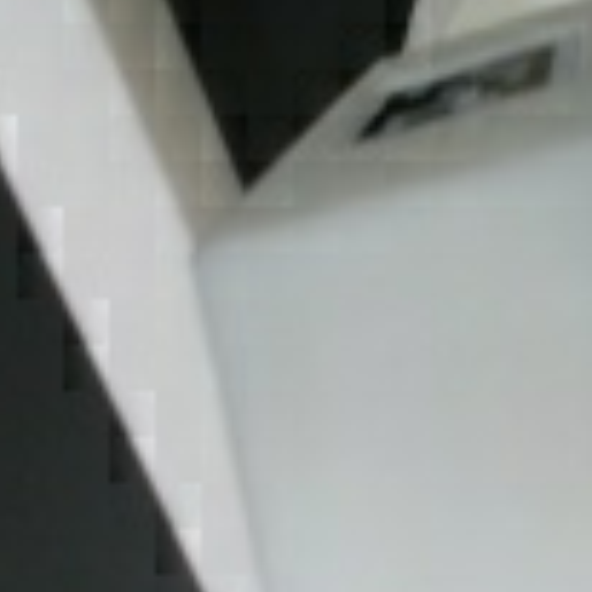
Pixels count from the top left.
Please report the distance between the lens and pixel <428, 129>. Report lengths in inches. Return JSON. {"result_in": 3.2}
the depth at pixel <54, 502> (inches)? Return JSON. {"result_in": 7.8}
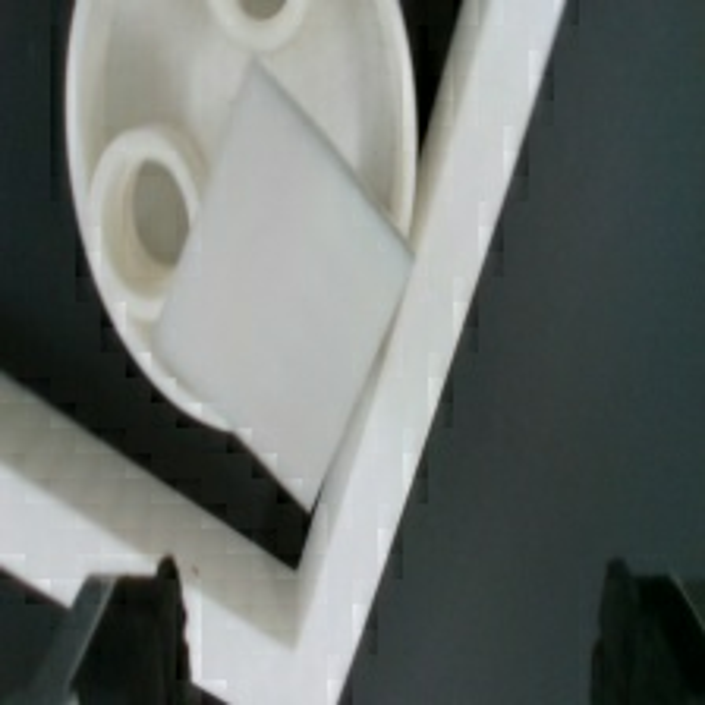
Please report the distance between the lens and pixel <552, 149>. Report lengths in inches. Return JSON. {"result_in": 7.3}
the depth at pixel <23, 133> (inches)? Return JSON. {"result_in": 6.5}
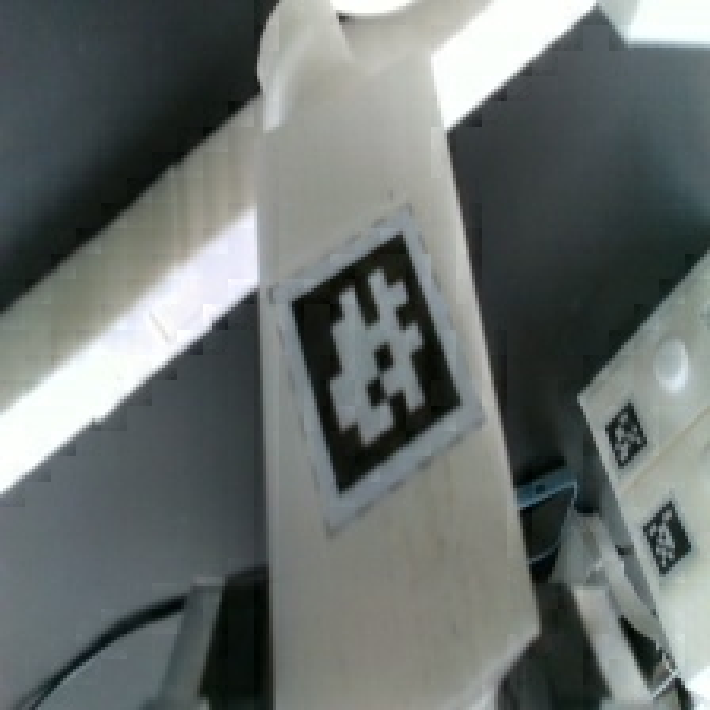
Please report the distance between the lens and pixel <153, 160>. Report lengths in inches. Return JSON. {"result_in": 7.3}
the depth at pixel <559, 61> (inches)? Return JSON. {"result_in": 8.7}
